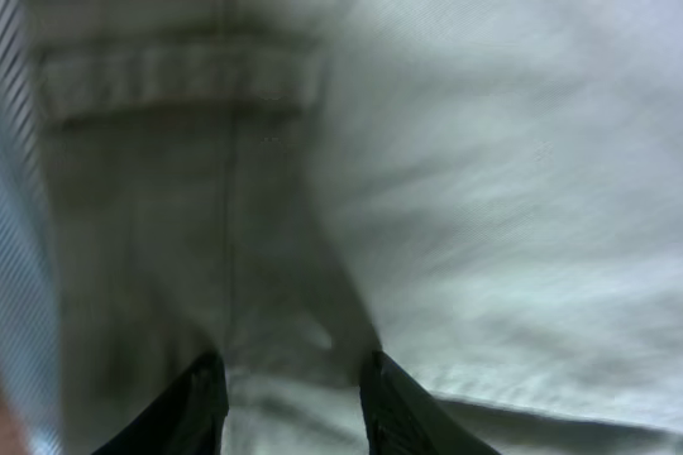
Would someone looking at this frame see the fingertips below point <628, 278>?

Yes.

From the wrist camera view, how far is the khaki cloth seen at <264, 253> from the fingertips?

Approximately 0.03 m.

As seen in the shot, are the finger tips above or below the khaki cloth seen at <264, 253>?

Below.

